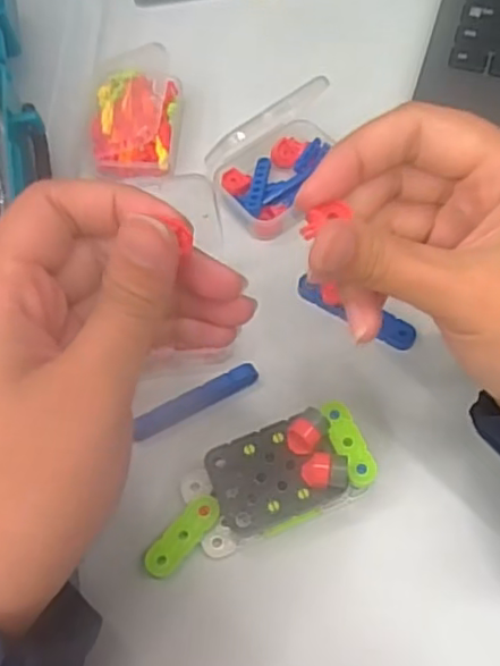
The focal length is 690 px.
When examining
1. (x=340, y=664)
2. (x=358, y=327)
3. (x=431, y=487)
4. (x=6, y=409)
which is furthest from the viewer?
(x=431, y=487)

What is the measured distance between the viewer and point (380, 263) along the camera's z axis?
0.700ft

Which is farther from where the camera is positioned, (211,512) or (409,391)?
(409,391)

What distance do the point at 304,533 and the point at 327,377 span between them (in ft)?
0.24

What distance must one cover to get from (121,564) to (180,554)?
0.086 feet

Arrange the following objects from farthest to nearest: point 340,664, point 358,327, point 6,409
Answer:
point 340,664 → point 358,327 → point 6,409

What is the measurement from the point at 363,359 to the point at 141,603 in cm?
14.4

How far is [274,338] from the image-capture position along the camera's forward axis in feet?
1.08

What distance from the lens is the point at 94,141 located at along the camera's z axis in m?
0.37

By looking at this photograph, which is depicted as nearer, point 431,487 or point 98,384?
point 98,384

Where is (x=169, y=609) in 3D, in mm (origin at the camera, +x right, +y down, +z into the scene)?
(-32, 110, 271)

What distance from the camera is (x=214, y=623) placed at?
0.885 ft

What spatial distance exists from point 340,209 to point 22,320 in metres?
0.10

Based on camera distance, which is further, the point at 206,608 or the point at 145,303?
the point at 206,608

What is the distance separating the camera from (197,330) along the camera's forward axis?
0.24 m

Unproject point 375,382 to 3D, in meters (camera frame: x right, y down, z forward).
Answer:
(0.058, 0.023, 0.315)

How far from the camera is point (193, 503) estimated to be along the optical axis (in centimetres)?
28.0

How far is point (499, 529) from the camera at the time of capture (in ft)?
0.92

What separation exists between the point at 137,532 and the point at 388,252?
156 mm

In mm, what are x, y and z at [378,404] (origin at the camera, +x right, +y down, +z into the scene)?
(58, 33, 310)

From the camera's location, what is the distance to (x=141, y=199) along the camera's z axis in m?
0.21

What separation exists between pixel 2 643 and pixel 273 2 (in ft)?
1.28

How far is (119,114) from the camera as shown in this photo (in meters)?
0.37
